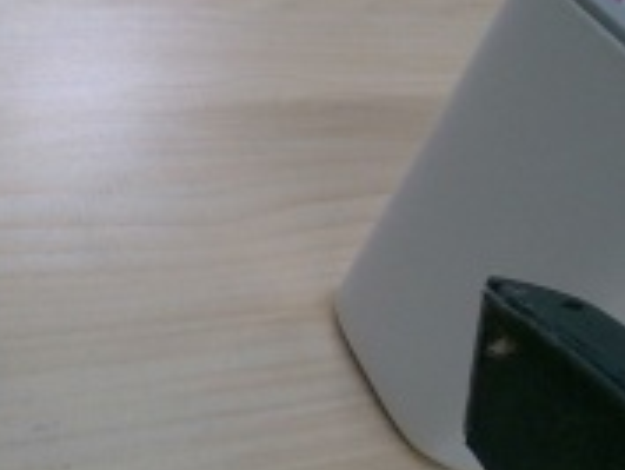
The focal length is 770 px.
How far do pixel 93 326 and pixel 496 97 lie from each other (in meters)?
0.109

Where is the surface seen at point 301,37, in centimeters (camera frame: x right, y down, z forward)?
(-0.6, -8.5, 34.2)

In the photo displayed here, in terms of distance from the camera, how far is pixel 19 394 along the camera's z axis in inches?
6.78

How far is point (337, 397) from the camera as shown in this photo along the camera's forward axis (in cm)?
21.0

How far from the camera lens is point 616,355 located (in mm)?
87

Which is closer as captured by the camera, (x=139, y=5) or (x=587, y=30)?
(x=587, y=30)

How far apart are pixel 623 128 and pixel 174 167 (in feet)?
0.467

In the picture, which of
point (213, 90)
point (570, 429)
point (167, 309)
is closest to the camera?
point (570, 429)

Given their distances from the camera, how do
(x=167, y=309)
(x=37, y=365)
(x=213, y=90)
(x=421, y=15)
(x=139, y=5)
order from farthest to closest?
(x=421, y=15)
(x=139, y=5)
(x=213, y=90)
(x=167, y=309)
(x=37, y=365)

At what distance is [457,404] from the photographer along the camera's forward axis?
19.1cm

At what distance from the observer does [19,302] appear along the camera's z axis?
0.190 metres

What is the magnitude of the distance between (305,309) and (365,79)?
0.455 ft

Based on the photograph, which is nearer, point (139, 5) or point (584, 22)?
point (584, 22)

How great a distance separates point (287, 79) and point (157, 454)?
0.180m

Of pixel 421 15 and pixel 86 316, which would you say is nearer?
pixel 86 316

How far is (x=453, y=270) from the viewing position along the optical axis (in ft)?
0.606

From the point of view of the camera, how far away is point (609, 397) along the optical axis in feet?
0.266

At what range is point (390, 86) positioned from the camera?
339 mm

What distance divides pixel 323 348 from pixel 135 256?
0.059 meters

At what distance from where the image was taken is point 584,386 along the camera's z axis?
0.278 ft

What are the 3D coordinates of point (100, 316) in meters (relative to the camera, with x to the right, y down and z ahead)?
(-0.056, 0.022, 0.198)

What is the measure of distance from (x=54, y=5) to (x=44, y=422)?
0.610ft

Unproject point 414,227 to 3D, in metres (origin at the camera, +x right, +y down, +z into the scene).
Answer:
(0.023, -0.001, 0.195)
